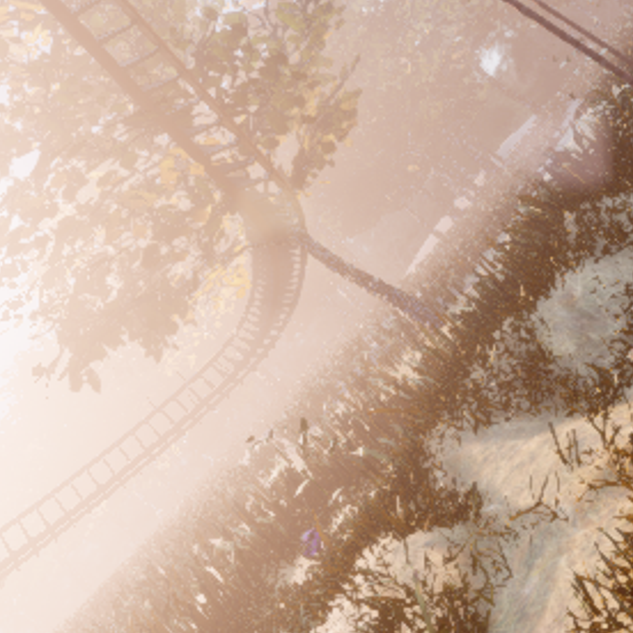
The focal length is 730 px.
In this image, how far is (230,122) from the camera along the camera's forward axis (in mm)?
20976

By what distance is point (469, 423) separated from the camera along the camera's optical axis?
427 inches

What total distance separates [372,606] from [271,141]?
17876mm

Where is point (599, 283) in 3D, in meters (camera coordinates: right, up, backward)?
(4.15, 0.52, -10.40)

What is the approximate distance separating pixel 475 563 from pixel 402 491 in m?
2.35

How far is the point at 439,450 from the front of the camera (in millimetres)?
11264

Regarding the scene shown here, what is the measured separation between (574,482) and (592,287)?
12.9ft

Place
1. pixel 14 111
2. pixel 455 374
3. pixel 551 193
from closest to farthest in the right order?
1. pixel 455 374
2. pixel 551 193
3. pixel 14 111

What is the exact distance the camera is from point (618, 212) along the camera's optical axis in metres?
12.0

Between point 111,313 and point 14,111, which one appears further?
point 111,313

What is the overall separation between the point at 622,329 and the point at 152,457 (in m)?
35.0

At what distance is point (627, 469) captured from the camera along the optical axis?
7307 millimetres

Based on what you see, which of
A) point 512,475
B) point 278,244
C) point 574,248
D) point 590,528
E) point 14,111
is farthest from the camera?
point 278,244

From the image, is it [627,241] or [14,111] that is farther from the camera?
[14,111]

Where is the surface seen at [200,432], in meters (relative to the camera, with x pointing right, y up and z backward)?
(-11.99, -11.60, -85.25)

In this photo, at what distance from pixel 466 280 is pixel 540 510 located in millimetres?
24721

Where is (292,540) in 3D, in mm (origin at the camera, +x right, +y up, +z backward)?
(-387, -4578, -17018)

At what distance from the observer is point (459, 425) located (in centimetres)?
1130

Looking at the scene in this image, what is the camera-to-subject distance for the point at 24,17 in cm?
2131

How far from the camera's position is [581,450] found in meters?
8.32

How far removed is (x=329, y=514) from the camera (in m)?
17.1

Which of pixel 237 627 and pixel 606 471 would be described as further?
pixel 237 627

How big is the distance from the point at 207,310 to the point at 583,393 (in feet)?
177
